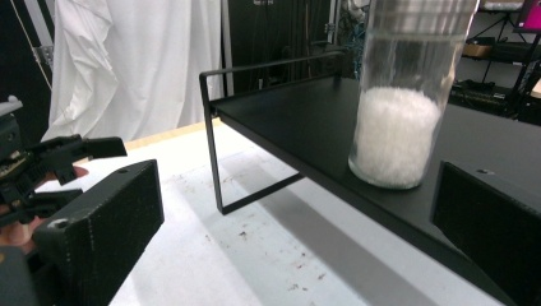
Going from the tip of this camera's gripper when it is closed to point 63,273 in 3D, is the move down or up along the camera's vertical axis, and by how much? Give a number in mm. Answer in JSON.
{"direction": "down", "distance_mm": 17}

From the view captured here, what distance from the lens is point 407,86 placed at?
0.446 ft

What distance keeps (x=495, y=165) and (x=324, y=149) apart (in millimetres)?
116

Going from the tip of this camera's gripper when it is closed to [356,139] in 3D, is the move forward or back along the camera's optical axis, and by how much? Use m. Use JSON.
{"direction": "forward", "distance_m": 0.058}

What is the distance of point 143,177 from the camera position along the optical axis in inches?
3.27

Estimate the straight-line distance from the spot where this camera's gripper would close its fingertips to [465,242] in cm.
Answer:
6.1

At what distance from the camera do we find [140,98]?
1669 mm

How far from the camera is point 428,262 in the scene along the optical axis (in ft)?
0.97

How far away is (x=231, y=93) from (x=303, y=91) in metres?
1.75

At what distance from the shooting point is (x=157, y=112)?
67.31 inches

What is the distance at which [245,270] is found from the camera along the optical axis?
289 millimetres

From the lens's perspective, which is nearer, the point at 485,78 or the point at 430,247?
the point at 430,247

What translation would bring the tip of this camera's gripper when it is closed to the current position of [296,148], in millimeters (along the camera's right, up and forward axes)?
(11, 9, 99)

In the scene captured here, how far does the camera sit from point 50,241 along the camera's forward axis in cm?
5.3

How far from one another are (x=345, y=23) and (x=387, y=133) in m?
2.60

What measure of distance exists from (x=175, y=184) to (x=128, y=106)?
1.45 meters

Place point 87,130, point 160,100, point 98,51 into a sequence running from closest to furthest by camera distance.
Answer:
point 98,51
point 87,130
point 160,100

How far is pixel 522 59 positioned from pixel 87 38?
2.98 metres

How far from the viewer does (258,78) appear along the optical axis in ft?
6.84

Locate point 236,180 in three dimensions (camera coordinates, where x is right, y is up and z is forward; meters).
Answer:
(-0.052, -0.044, 0.432)

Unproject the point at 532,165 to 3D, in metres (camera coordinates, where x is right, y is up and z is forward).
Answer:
(0.179, -0.009, 0.188)

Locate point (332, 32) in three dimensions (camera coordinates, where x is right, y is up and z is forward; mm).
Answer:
(509, 983, 2266)

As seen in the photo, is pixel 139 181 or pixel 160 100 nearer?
pixel 139 181

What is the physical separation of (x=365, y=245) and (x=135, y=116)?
1694 millimetres

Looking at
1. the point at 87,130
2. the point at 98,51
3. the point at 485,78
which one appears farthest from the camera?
the point at 485,78

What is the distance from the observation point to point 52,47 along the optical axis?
1.39 meters

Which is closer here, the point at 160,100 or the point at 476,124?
the point at 476,124
